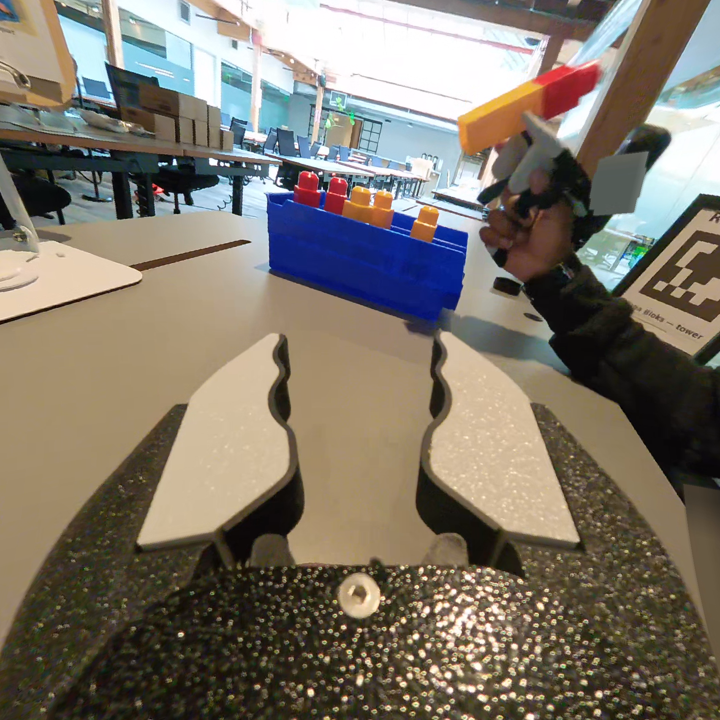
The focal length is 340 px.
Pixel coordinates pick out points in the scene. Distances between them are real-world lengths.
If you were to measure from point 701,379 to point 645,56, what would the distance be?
1584mm

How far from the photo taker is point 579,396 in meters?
0.39

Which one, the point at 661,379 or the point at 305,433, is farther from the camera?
the point at 661,379

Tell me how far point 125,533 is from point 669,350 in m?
0.52

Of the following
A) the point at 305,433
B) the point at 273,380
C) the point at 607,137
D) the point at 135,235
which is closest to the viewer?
the point at 273,380

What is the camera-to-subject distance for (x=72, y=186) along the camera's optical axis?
3525mm

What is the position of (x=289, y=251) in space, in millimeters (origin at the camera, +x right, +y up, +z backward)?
(-102, 154, -491)

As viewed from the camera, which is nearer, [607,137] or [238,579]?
[238,579]

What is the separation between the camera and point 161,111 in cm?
222.6

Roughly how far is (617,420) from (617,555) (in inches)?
14.98

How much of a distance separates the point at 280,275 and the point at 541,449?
47.9 centimetres

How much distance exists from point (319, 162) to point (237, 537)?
531.0 centimetres

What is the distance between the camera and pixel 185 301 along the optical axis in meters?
0.37

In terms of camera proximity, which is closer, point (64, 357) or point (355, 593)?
point (355, 593)

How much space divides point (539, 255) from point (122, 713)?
1.613 ft

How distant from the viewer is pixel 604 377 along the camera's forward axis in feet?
1.33

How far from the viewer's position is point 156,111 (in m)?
2.24

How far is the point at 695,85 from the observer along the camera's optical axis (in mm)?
4229

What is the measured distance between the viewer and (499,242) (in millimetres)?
439

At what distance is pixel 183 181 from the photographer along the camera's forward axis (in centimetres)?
246.6

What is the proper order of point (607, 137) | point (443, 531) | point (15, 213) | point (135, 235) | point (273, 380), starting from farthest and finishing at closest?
point (607, 137) → point (135, 235) → point (15, 213) → point (273, 380) → point (443, 531)

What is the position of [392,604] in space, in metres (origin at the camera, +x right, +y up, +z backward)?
(0.005, -0.036, -0.049)

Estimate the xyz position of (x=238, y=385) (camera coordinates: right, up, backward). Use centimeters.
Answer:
(-3.5, -0.8, -9.8)
